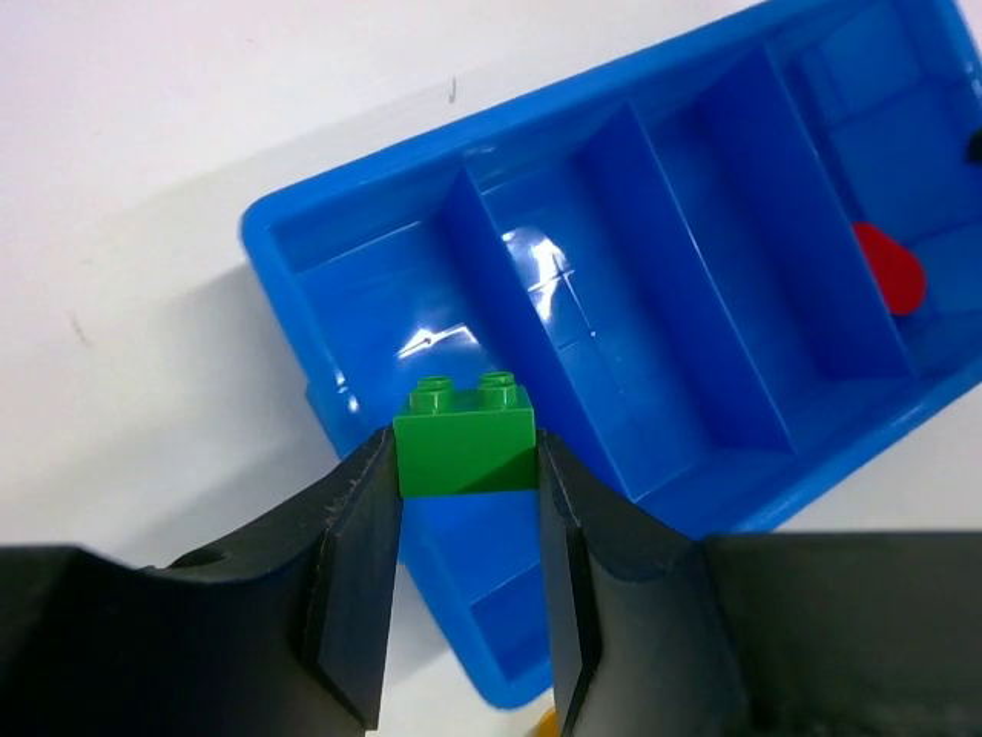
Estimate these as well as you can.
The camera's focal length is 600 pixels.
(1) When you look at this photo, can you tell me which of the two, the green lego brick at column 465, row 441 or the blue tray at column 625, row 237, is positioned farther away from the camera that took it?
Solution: The blue tray.
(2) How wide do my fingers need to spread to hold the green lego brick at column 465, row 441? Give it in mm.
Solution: Approximately 32 millimetres.
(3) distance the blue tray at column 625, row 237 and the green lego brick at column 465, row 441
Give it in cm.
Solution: Approximately 20.9 centimetres.
